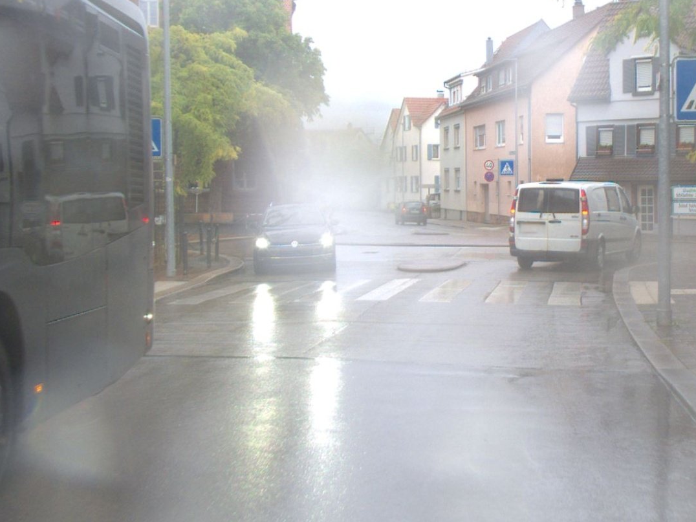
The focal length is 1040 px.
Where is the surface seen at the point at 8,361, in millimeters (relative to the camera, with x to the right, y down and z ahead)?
(-1775, 502, 5768)

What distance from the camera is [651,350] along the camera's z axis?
35.3 feet

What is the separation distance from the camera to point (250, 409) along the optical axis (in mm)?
7973

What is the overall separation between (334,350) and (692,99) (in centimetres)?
547

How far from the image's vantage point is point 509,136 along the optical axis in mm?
56380

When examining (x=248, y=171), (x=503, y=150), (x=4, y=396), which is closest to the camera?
(x=4, y=396)

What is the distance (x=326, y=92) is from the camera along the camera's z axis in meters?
46.7

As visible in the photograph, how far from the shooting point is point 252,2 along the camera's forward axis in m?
43.8

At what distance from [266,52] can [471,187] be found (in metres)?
26.2

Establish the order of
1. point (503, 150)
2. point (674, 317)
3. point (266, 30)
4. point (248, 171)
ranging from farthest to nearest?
1. point (503, 150)
2. point (248, 171)
3. point (266, 30)
4. point (674, 317)

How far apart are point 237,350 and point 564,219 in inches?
462

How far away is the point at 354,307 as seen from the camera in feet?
49.7

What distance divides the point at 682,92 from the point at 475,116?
5239cm

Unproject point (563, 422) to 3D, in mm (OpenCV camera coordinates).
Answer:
(1542, 1105, 7422)

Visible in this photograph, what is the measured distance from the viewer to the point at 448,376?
9.41 meters

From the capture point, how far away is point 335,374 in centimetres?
961

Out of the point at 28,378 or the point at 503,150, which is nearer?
the point at 28,378

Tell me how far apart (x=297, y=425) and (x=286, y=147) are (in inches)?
1613

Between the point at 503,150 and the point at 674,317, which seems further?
the point at 503,150

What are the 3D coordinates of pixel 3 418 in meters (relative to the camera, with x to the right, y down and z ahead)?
(-1.75, 0.77, 5.64)

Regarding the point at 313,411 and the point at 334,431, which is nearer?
the point at 334,431

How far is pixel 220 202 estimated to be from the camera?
150 ft

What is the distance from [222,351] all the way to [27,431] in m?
5.32
